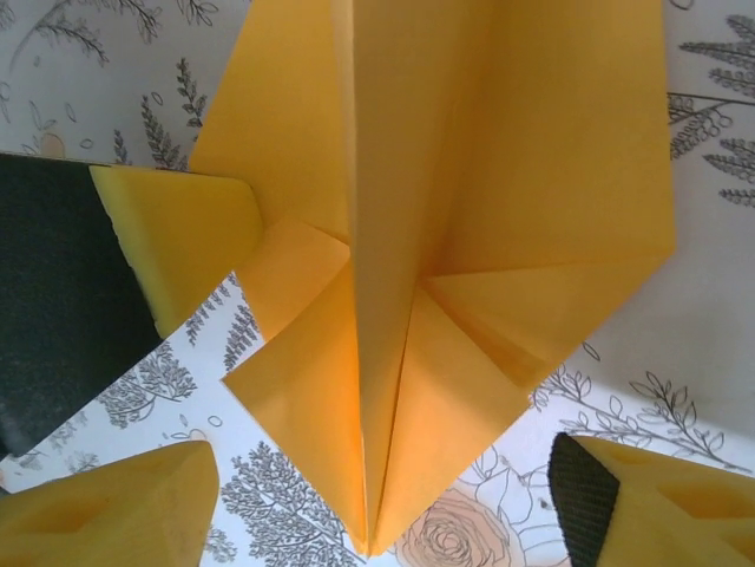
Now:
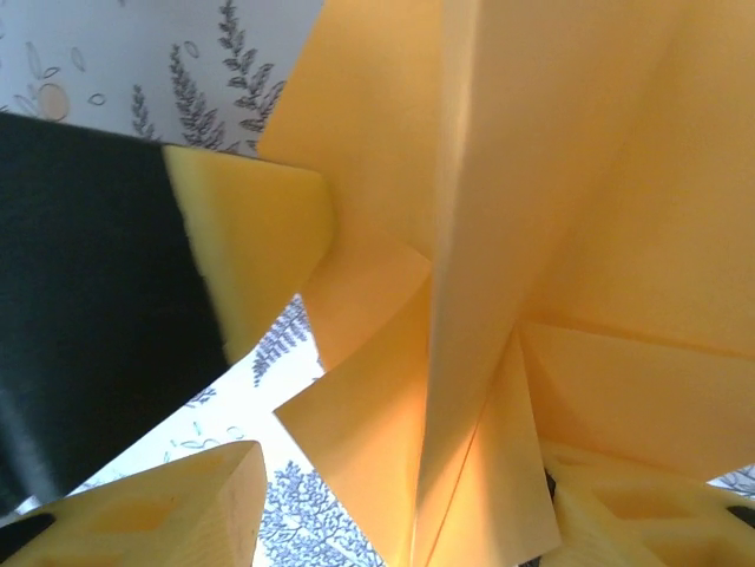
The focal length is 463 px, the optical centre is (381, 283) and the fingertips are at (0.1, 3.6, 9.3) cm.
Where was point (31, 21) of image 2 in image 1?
[33, 85]
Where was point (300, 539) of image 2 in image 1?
[275, 514]
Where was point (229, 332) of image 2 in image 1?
[159, 311]
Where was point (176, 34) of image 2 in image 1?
[144, 87]
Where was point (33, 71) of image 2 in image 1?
[36, 124]
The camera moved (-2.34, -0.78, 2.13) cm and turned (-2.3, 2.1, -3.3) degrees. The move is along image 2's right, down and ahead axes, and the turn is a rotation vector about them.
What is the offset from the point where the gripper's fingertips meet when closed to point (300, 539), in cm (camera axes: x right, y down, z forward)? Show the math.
Match in image 1: (275, 514)
Lens distortion: small
With the camera's turn undone = (275, 514) rotated by (2.3, -2.1, 3.3) degrees = (247, 486)
Parallax in x = 247 − 300 = -53 px
Pixels from centre = 247 − 381 = -134 px
Depth = (focal length × move right − pixels from centre × move ahead) ÷ parallax = (463 × (-2.34) − (-134) × 2.13) ÷ (-53) = (-1083.42 − (-285.42)) ÷ (-53) = -798 ÷ (-53) = 15.1 cm
Right of the camera = (x − centre x) × depth ÷ focal length = (300 − 381) × 15.1 ÷ 463 = -2.6 cm
Down from the camera = (y − centre y) × depth ÷ focal length = (539 − 283) × 15.1 ÷ 463 = 8.3 cm
Offset = (right, down, depth) − fingertips = (-2.6, 8.3, 15.1) − (0.1, 3.6, 9.3) = (-2.7, 4.7, 5.8) cm
Between the fingers? no
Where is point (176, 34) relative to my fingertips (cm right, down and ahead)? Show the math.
Match in image 1: (144, 87)
Lens distortion: small
With the camera's turn undone = (144, 87) rotated by (2.3, -2.1, 3.3) degrees = (130, 46)
Parallax in x = 130 − 176 = -46 px
Pixels from centre = 130 − 381 = -251 px
Depth = (focal length × move right − pixels from centre × move ahead) ÷ parallax = (463 × (-2.34) − (-251) × 2.13) ÷ (-46) = (-1083.42 − (-534.63)) ÷ (-46) = -548.79 ÷ (-46) = 11.9 cm
Right of the camera = (x − centre x) × depth ÷ focal length = (176 − 381) × 11.9 ÷ 463 = -5.3 cm
Down from the camera = (y − centre y) × depth ÷ focal length = (34 − 283) × 11.9 ÷ 463 = -6.4 cm
Offset = (right, down, depth) − fingertips = (-5.3, -6.4, 11.9) − (0.1, 3.6, 9.3) = (-5.4, -10.0, 2.6) cm
Between the fingers? no
